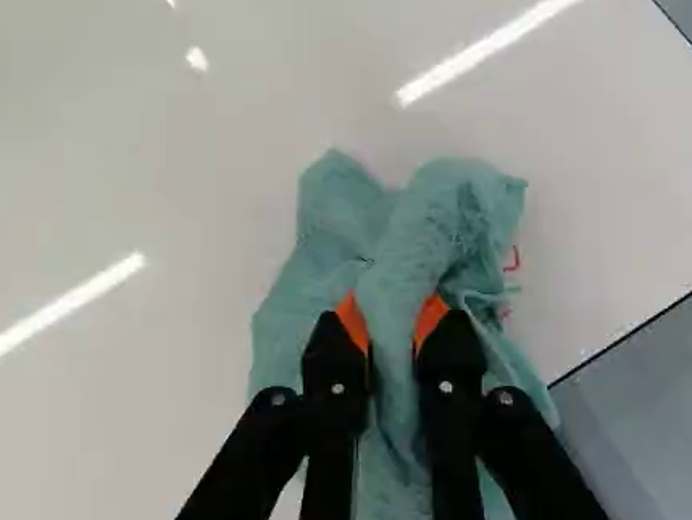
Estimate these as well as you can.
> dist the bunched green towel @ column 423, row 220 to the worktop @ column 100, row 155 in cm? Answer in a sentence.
As the crow flies, the bunched green towel @ column 423, row 220 to the worktop @ column 100, row 155 is 24.7 cm.
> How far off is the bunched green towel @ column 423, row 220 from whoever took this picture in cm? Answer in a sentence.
From the viewpoint of this photo, the bunched green towel @ column 423, row 220 is 14.4 cm away.
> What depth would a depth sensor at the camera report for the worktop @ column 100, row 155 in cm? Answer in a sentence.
The z-distance from the camera to the worktop @ column 100, row 155 is 28.1 cm.
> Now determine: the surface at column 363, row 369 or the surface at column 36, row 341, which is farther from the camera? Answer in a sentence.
Measured from the camera, the farther of the surface at column 363, row 369 and the surface at column 36, row 341 is the surface at column 36, row 341.
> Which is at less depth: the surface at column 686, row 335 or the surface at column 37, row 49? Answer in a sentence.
Out of the surface at column 686, row 335 and the surface at column 37, row 49, closest to the camera is the surface at column 37, row 49.
